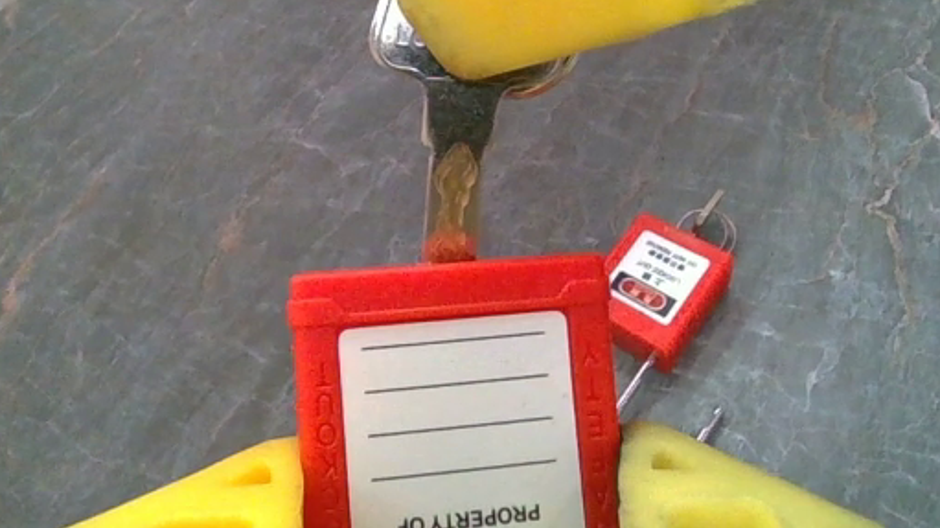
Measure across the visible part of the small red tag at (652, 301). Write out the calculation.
Actual size ≈ 4.8 cm
Opposite edges: (626, 350), (689, 233)
Size in pixels = √((689 - 626)² + (350 - 233)²) = 133 px
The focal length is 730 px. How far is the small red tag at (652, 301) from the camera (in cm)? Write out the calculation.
Distance = focal length · actual size / size in pixels = 730 · 4.8 / 133 = 26.3 cm
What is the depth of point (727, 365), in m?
0.252
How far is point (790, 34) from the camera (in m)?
0.342
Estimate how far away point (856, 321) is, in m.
0.251
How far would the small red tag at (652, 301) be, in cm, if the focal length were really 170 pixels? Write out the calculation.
Distance = focal length · actual size / size in pixels = 170 · 4.8 / 133 = 6.1 cm
